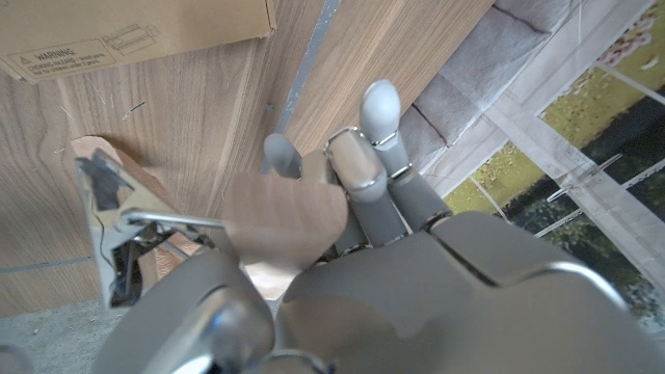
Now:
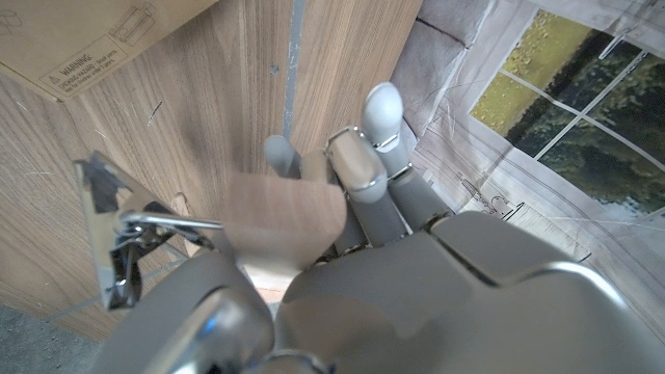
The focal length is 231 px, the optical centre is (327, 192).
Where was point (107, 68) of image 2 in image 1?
[89, 66]
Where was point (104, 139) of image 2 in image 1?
[68, 118]
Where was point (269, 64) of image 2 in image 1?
[266, 101]
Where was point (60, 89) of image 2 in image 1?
[28, 70]
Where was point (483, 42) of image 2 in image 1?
[461, 147]
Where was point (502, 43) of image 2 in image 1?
[476, 155]
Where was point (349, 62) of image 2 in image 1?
[344, 121]
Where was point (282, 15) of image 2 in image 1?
[289, 65]
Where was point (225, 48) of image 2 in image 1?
[226, 76]
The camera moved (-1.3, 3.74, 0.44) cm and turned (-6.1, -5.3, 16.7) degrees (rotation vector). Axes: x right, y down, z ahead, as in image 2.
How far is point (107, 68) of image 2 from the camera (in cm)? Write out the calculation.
Same point in image 1: (89, 66)
Lens distortion: small, but non-square pixels can throw off triangulation
Depth ≈ 19.0 cm
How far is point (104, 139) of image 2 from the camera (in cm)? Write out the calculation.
Same point in image 1: (68, 118)
Lens distortion: small
Without the rotation = (68, 118) rotated by (6.1, 5.3, -16.7) degrees = (95, 169)
Parallax in y = 169 − 139 = 30 px
Pixels from centre = 169 − 192 = -23 px
Depth = (focal length × move down − pixels from centre × move ahead) / parallax = (231 × 3.74 − (-23) × 0.44) / 30 = (863.94 − (-10.12)) / 30 = 874.06 / 30 = 29.1 cm
